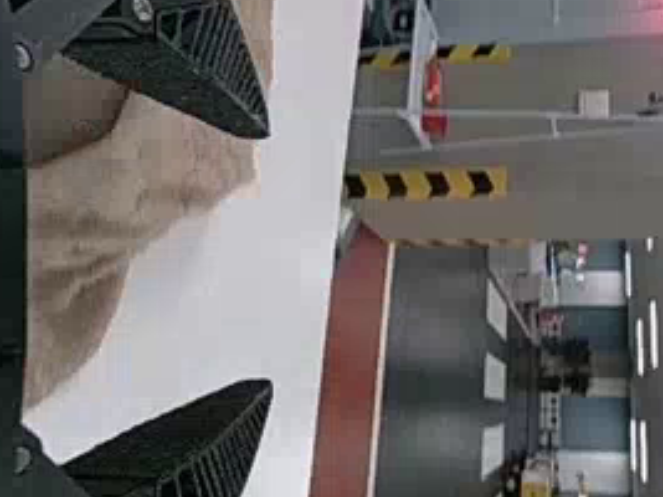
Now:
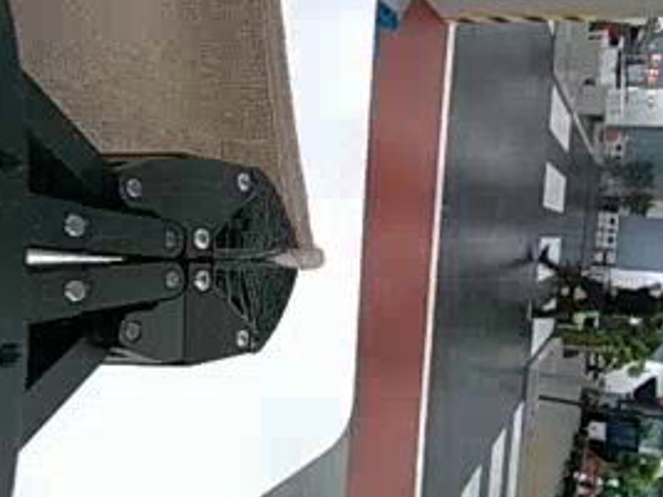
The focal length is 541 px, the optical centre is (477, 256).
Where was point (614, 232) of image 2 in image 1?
[557, 412]
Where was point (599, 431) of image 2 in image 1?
out of view
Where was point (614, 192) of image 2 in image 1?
[554, 372]
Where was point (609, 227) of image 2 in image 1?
[551, 407]
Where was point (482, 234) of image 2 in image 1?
[424, 432]
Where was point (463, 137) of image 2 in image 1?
[402, 343]
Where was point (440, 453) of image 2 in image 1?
out of view
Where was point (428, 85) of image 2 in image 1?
[368, 300]
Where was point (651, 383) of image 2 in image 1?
out of view
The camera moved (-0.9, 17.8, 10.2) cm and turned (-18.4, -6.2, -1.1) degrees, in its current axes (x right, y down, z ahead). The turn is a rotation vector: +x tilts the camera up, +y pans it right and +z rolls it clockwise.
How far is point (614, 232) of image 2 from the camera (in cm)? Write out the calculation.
In image 1: (557, 412)
Lens distortion: small
Without the rotation = (557, 412) rotated by (18.4, 6.2, 1.1) degrees = (613, 237)
Shift in y = 237 − 232 = 5 px, too small to triangulate
Estimated depth ≈ 1468.4 cm
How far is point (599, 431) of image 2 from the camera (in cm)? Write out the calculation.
In image 1: out of view, so can't triangulate
Estimated depth ≈ 1379.4 cm
